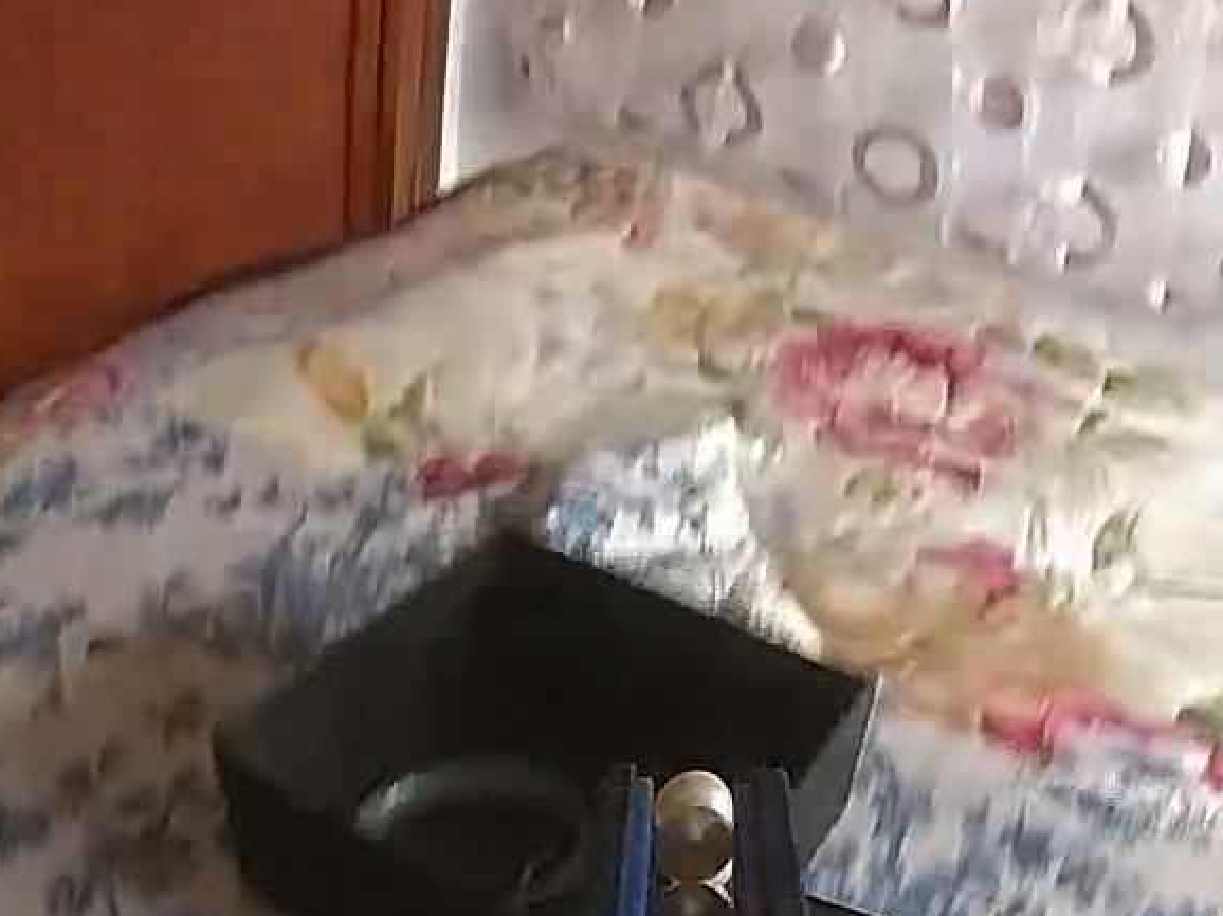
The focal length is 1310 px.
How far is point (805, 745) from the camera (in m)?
0.363
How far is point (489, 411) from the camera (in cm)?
112.3
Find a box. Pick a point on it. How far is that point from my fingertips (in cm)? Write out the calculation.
Where the fingertips would meet: at (703, 849), depth ≈ 12.9 cm
Box: at (540, 663), depth ≈ 40.3 cm
Ahead = object depth − fingertip depth = 40.3 − 12.9 = 27.4 cm
Right of the fingertips ≈ -4.9 cm
Down from the fingertips ≈ 1.8 cm
Distance = √(ahead² + right² + down²) = √(27.4² + (-4.9)² + 1.8²) = 27.9 cm
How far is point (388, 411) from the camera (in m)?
1.065
